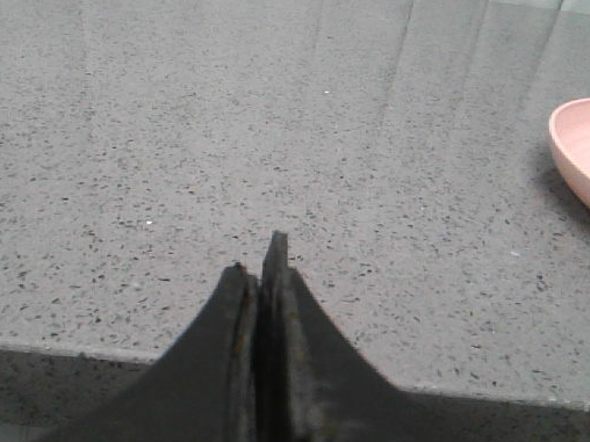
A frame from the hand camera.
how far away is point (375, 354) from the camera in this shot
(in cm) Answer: 19.4 cm from the camera.
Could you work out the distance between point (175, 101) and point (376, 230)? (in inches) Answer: Somewhere around 6.1 in.
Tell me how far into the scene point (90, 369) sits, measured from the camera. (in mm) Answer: I'd say 178 mm.
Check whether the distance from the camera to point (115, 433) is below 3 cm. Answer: nope
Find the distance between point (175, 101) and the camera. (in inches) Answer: About 13.2 in from the camera.
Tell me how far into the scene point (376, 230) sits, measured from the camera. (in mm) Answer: Around 255 mm.
